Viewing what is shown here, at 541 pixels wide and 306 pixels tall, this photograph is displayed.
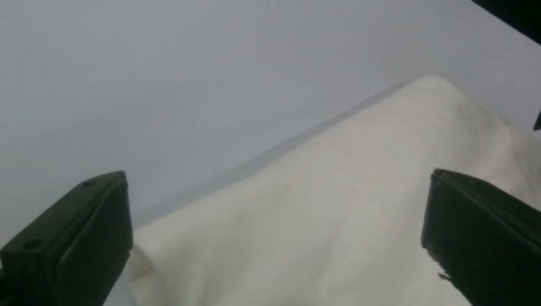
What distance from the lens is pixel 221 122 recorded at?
21.9cm

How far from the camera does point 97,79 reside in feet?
0.688

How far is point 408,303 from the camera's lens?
184 millimetres

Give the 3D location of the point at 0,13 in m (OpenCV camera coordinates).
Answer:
(-0.173, -0.089, 0.217)

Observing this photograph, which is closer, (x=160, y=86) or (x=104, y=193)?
(x=104, y=193)

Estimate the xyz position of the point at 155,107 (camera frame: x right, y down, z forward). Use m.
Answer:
(-0.069, -0.027, 0.210)

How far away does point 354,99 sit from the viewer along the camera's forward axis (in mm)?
274

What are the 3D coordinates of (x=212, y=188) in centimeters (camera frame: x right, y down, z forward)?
(-3.1, 1.9, 19.0)

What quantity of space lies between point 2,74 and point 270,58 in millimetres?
174

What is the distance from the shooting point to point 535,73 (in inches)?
15.52

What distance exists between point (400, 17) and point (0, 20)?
1.140 feet

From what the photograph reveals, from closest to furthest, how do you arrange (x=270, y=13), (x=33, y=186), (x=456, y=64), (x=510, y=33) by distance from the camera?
(x=33, y=186) < (x=270, y=13) < (x=456, y=64) < (x=510, y=33)

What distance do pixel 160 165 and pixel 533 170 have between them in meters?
0.272

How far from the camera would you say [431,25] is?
38.9 centimetres

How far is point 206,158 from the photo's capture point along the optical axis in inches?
7.88

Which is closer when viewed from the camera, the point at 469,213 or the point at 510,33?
the point at 469,213

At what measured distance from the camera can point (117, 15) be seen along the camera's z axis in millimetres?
250

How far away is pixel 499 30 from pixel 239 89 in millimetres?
352

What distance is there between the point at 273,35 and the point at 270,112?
87mm

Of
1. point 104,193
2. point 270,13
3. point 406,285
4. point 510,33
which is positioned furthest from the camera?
point 510,33

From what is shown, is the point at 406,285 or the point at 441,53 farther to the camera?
the point at 441,53

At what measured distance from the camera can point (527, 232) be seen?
70mm

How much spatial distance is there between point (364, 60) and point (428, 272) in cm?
18.3
